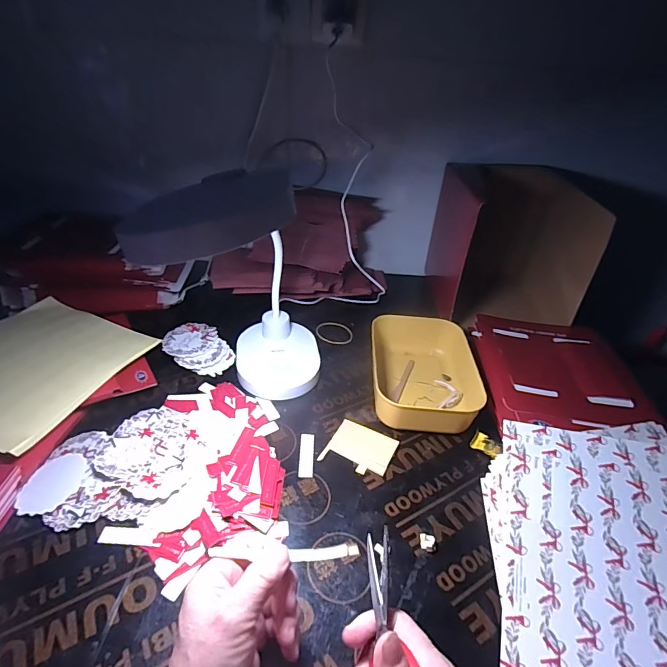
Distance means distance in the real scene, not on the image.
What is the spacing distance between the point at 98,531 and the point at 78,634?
0.284 ft

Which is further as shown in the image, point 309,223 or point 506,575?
point 309,223

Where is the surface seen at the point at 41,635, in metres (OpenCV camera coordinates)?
(-0.236, 0.244, 0.327)

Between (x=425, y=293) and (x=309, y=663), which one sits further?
(x=425, y=293)

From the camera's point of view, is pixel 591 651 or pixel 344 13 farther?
pixel 344 13

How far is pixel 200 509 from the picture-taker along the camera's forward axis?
41.2 centimetres

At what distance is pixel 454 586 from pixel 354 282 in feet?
1.745

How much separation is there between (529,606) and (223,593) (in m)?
0.258

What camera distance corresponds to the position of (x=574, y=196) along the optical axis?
2.354ft

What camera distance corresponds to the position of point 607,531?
369 millimetres

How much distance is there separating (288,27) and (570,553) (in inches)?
31.45

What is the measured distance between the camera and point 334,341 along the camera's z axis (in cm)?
66.9

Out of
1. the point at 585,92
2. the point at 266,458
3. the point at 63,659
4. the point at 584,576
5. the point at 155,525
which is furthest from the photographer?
the point at 585,92

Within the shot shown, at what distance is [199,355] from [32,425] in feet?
0.695

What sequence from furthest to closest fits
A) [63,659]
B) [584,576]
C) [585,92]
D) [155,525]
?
[585,92]
[155,525]
[584,576]
[63,659]

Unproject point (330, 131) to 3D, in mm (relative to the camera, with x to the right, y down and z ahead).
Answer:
(-5, -377, 753)

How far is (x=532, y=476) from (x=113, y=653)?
39.7 cm

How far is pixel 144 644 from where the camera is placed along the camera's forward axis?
329mm

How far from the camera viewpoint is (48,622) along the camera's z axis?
334mm

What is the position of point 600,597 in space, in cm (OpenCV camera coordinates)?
(22.5, 22.2, 33.9)

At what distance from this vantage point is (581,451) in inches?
16.18

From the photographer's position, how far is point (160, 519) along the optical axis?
0.404 metres

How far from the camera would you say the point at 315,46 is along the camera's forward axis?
0.666m
